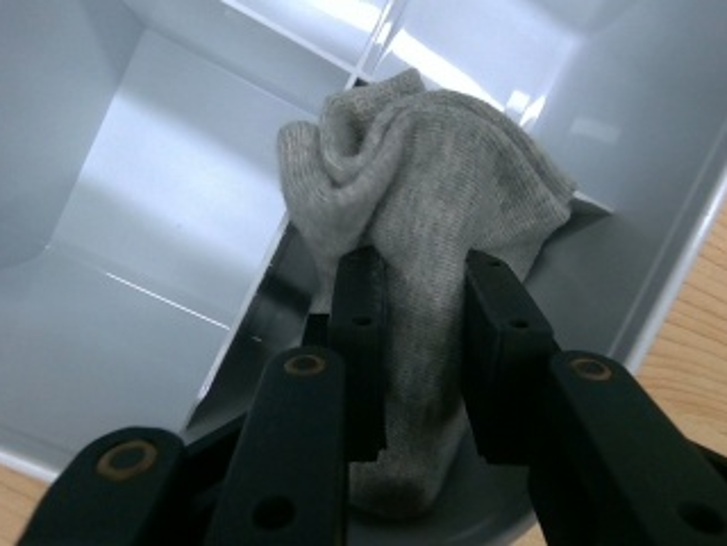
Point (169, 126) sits 14.3cm from the camera.
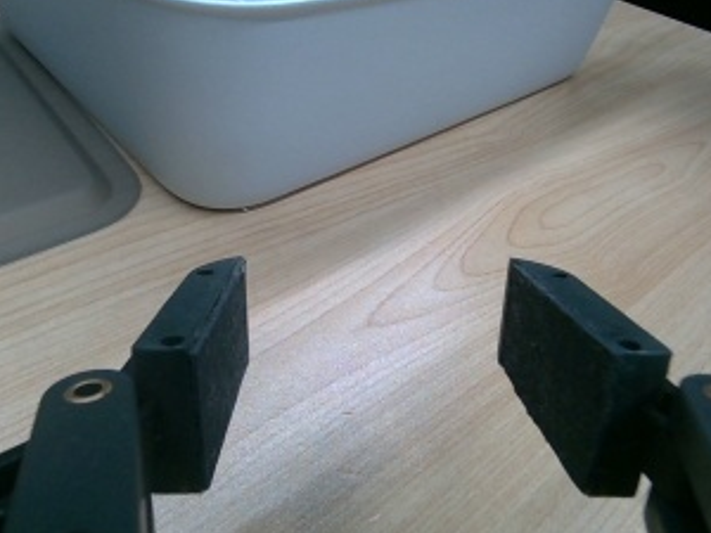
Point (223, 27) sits 14.3cm from the camera.
